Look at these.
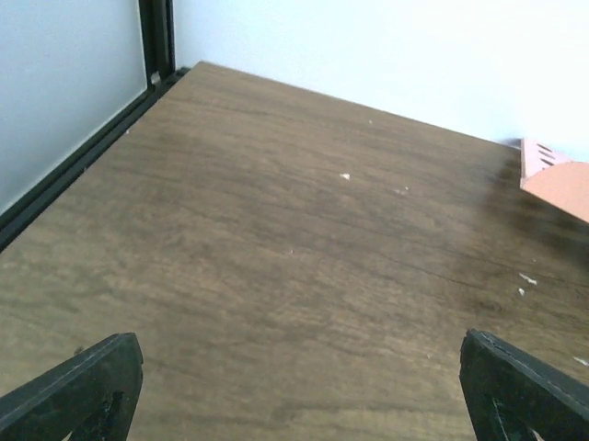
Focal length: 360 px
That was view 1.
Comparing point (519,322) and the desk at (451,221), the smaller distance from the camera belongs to point (519,322).
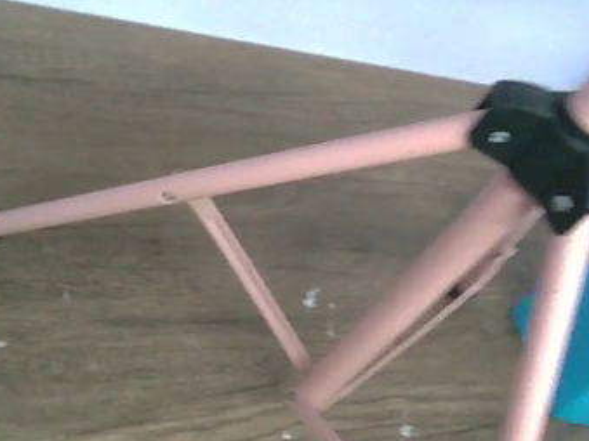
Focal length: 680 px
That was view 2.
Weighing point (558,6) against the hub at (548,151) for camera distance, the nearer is the hub at (548,151).
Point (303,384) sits 37.6 cm from the camera.
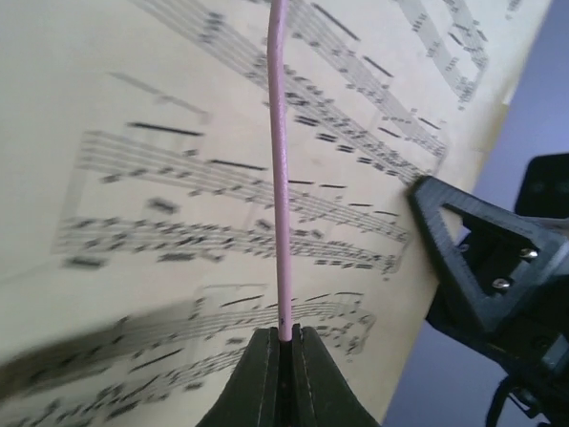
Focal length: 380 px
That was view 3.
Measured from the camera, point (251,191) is 10.3 cm away.
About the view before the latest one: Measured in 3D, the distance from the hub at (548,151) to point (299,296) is 27.9 cm.
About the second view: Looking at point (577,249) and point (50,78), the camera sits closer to point (577,249).
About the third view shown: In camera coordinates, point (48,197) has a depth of 7.3 cm.
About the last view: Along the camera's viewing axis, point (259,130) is 9.8 cm out.
